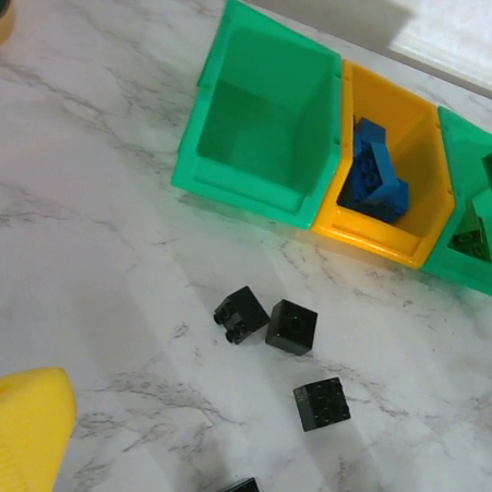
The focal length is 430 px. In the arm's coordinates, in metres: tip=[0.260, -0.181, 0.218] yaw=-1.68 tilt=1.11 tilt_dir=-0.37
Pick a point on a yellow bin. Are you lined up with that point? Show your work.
Yellow bin: at (409, 119)
Spot straight below the gripper: (128, 462)
Offset right in the picture ≈ 0.220 m
Offset up in the picture ≈ 0.347 m
Picture right, in the arm's axes = (cos(yaw), sin(yaw)) = (cos(-1.68), sin(-1.68)) = (-0.109, -0.994)
Picture up, in the arm's axes = (-sin(yaw), cos(yaw)) = (0.994, -0.109)
Move = offset right · picture right + offset up · picture up = 0.220 · (-0.109, -0.994) + 0.347 · (0.994, -0.109) = (0.321, -0.257) m
Target = tip + move = (0.260, -0.181) + (0.321, -0.257) = (0.581, -0.438) m
Length of the move = √(0.321² + (-0.257)²) = 0.411 m
Lined up (within 0.02 m)? 0.411 ≥ 0.02, so no
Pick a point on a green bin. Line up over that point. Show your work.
Green bin: at (259, 152)
Spot straight below the gripper: (128, 462)
Offset right in the picture ≈ 0.070 m
Offset up in the picture ≈ 0.279 m
Picture right, in the arm's axes = (cos(yaw), sin(yaw)) = (cos(-1.68), sin(-1.68)) = (-0.109, -0.994)
Picture up, in the arm's axes = (-sin(yaw), cos(yaw)) = (0.994, -0.109)
Move = offset right · picture right + offset up · picture up = 0.070 · (-0.109, -0.994) + 0.279 · (0.994, -0.109) = (0.270, -0.100) m
Target = tip + move = (0.260, -0.181) + (0.270, -0.100) = (0.530, -0.281) m
Length of the move = √(0.270² + (-0.100)²) = 0.288 m
Lined up before the move (within 0.02 m)? 0.288 ≥ 0.02, so no
